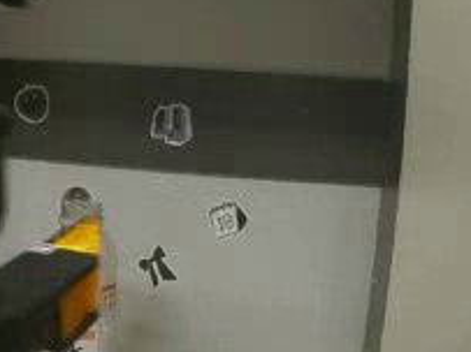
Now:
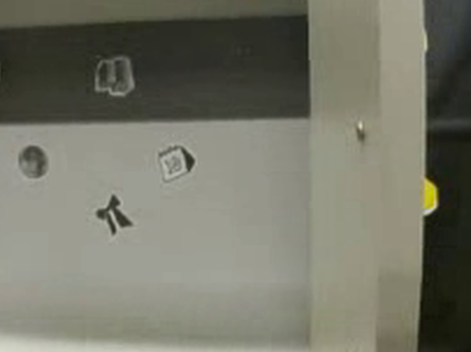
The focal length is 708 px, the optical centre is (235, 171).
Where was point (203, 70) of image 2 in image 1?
[265, 127]
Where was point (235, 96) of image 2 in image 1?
[297, 157]
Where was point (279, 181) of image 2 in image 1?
[337, 250]
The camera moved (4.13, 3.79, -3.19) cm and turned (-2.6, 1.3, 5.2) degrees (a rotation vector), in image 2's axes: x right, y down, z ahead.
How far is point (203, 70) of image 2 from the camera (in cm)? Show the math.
Match in image 1: (265, 127)
Lens distortion: too large to triangulate
Estimated depth: about 72.8 cm
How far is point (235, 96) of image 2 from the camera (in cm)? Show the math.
Match in image 1: (297, 157)
Lens distortion: too large to triangulate
Estimated depth: about 73.1 cm
